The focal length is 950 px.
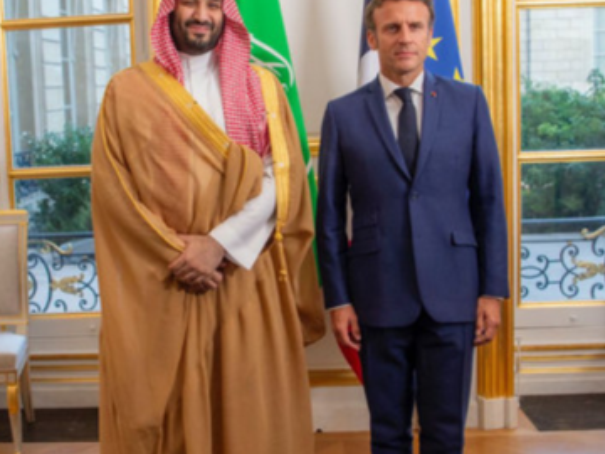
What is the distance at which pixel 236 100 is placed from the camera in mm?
2672

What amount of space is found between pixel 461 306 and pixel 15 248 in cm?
228

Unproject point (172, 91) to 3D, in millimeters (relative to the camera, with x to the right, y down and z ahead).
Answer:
(-357, -371, 2607)

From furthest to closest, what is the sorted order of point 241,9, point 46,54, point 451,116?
point 46,54 > point 241,9 > point 451,116

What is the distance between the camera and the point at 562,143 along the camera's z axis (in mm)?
4424

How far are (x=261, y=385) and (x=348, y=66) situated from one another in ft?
5.48

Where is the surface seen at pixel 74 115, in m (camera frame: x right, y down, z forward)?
(-1.06, -0.52, 4.42)

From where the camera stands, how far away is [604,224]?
175 inches

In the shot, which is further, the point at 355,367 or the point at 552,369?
the point at 552,369

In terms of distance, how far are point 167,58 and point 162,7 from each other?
5.8 inches

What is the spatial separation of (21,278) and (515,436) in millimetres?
2206

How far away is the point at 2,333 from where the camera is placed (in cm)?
399

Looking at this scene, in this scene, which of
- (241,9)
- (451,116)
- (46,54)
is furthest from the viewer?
(46,54)

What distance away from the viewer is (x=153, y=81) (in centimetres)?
263

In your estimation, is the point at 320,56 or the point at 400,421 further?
the point at 320,56

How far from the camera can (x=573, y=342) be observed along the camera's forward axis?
14.5ft

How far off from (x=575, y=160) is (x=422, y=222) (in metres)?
2.13

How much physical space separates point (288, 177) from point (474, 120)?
0.55 m

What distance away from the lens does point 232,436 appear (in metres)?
2.61

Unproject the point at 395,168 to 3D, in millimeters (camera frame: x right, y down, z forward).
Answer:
(253, -157, 2566)

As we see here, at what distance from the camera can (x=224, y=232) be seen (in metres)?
2.58

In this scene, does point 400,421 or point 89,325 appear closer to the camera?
point 400,421

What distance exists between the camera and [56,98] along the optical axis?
4.41 m
